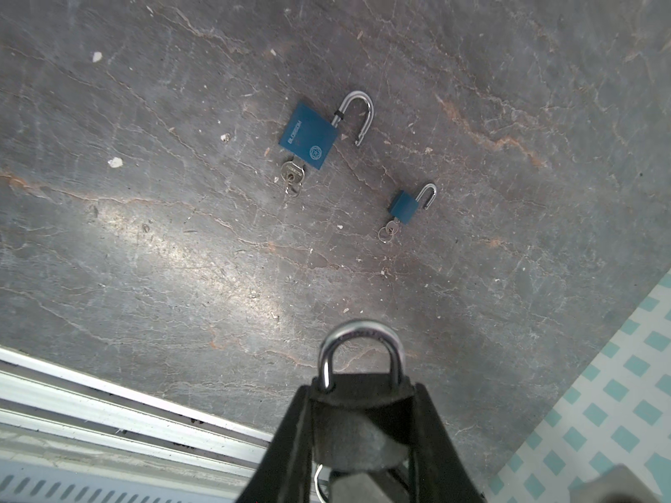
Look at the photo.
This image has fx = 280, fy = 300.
the dark padlock near (358, 409) range from camera:
8.3 cm
the floor near (167, 218) z distance from camera:
22.6 cm
the spot at (142, 326) camera range:
25.0 cm
the spot at (451, 131) range from camera:
27.0 cm
front-most of the spot at (252, 284), the spot at (294, 102):
the spot at (294, 102)
the spot at (578, 414) to the dark padlock near (358, 409) straight line:
71.8 cm
distant one of the spot at (279, 470), the spot at (578, 414):
the spot at (578, 414)
camera-to-spot at (99, 112) distance:
19.4 cm
